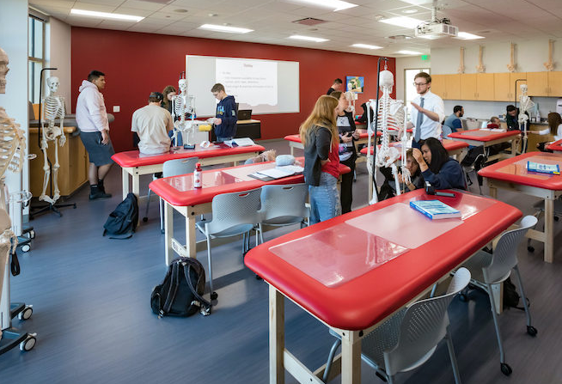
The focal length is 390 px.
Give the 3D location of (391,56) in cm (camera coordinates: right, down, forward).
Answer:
(383, -472, 1340)

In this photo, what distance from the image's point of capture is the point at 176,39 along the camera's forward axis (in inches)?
351

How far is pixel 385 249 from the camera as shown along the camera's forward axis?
1830mm

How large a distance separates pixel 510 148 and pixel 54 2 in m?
8.53

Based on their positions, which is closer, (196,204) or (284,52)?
(196,204)

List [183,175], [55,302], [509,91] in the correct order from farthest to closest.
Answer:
[509,91] → [183,175] → [55,302]

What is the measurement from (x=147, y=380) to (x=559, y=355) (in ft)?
7.30

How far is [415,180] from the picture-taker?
322 cm

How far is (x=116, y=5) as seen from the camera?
5.86 meters

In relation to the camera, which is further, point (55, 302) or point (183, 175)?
point (183, 175)

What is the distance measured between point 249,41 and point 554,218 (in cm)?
790

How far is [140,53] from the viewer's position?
8.49 metres

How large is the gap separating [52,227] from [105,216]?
54cm

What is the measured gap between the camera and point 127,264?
11.1 feet

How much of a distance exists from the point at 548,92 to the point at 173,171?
888 cm

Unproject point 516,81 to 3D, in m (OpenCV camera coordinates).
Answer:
(5.57, -2.62, 9.09)

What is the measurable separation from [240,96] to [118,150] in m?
3.35

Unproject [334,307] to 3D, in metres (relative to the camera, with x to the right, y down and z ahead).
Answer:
(0.19, 0.40, 1.37)

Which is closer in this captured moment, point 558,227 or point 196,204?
point 196,204

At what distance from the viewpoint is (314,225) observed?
2167 mm

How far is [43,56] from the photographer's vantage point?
21.3 ft

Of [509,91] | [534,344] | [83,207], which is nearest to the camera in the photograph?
[534,344]

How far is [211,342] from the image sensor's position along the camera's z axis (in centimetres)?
235
